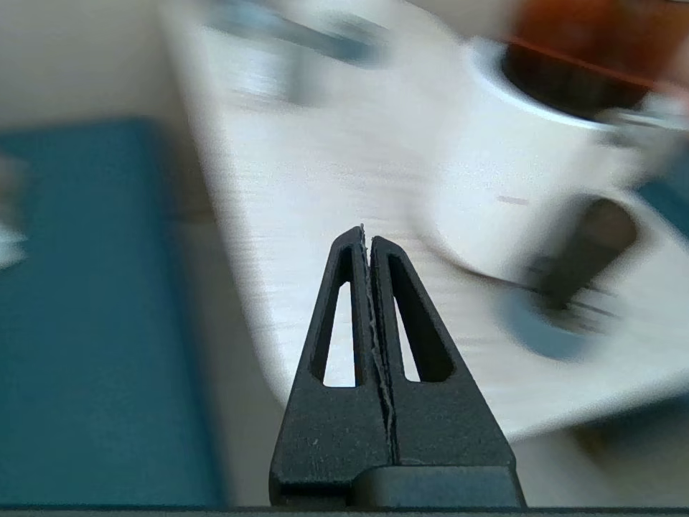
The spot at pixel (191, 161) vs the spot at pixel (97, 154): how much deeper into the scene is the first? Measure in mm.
about 390 millimeters
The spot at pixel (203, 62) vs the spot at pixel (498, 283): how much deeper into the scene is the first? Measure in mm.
about 334 millimeters
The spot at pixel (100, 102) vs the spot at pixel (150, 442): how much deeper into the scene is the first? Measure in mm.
about 606 millimeters
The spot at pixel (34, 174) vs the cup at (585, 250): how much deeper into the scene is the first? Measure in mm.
about 600 millimeters
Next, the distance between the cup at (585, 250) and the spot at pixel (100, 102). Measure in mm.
about 1314 millimeters
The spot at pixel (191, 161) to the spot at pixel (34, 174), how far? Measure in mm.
about 540 millimeters
